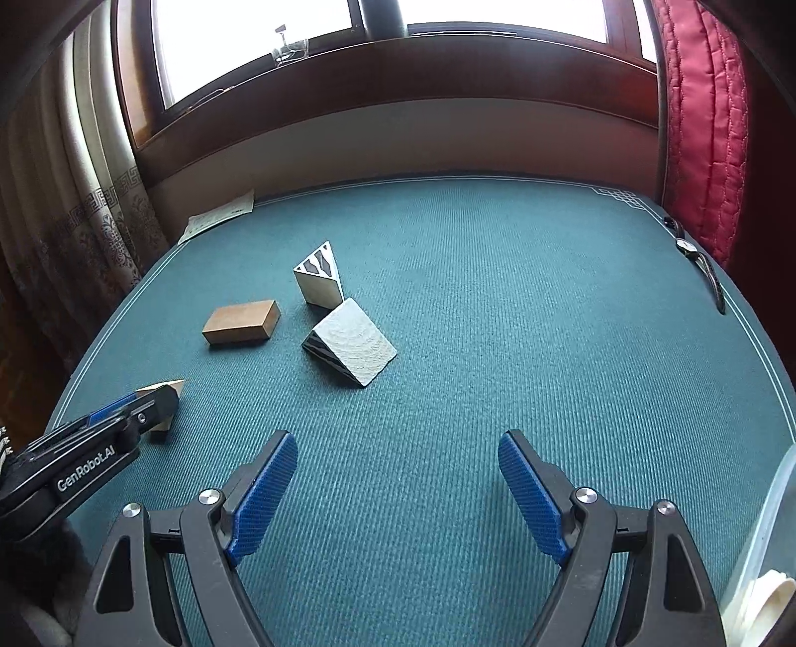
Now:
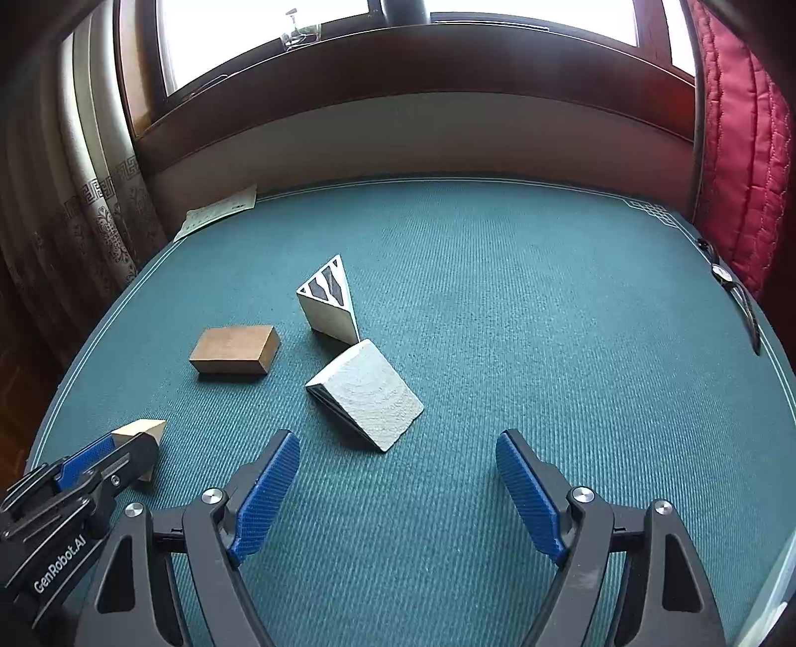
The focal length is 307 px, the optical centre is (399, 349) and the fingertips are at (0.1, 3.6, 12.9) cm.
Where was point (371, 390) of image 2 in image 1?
[352, 335]
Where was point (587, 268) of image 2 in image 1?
[555, 247]
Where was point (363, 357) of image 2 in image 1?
[346, 311]
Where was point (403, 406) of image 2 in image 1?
[379, 350]
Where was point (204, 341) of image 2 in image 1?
[215, 317]
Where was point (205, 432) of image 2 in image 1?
[216, 387]
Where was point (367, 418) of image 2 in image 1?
[349, 358]
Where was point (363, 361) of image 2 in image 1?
[346, 314]
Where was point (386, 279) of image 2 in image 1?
[368, 261]
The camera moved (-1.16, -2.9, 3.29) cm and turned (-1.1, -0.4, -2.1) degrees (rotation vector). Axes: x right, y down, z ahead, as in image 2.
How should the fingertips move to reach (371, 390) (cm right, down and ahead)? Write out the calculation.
Match in image 1: (352, 335)
Lens distortion: small
With the camera's turn undone = (352, 335) rotated by (1.1, 0.4, 2.1) degrees = (355, 327)
Shift in y = 327 - 390 = -63 px
Pixels from centre = 327 - 349 = -22 px
Depth = (focal length · move down - pixels from centre · move ahead) / shift = (307 · (-2.9) - (-22) · 3.29) / (-63) = (-890.3 - (-72.38)) / (-63) = -817.92 / (-63) = 13.0 cm
Right of the camera = (x - centre x) · depth / focal length = (371 - 399) · 13.0 / 307 = -1.2 cm
Down from the camera = (y - centre y) · depth / focal length = (390 - 349) · 13.0 / 307 = 1.7 cm
Offset = (right, down, depth) - fingertips = (-1.2, 1.7, 13.0) - (0.1, 3.6, 12.9) = (-1.3, -1.9, 0.1) cm
Between the fingers? no
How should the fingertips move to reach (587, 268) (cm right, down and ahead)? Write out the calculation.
Match in image 1: (555, 247)
Lens distortion: too large to triangulate
Depth by eye ≈ 20.1 cm
Right of the camera ≈ 14.6 cm
Down from the camera ≈ -6.3 cm
Offset = (right, down, depth) - fingertips = (14.6, -6.3, 20.1) - (0.1, 3.6, 12.9) = (14.5, -9.9, 7.2) cm
Between the fingers? no
